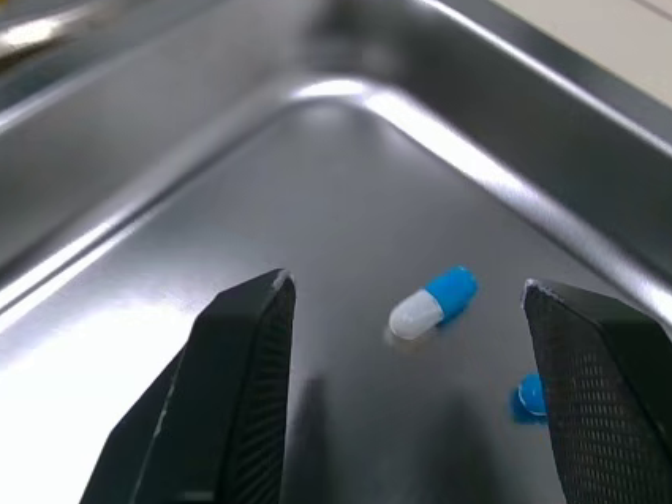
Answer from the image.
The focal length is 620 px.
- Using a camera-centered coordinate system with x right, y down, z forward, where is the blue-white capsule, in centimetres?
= (1.5, 1.1, 12.4)
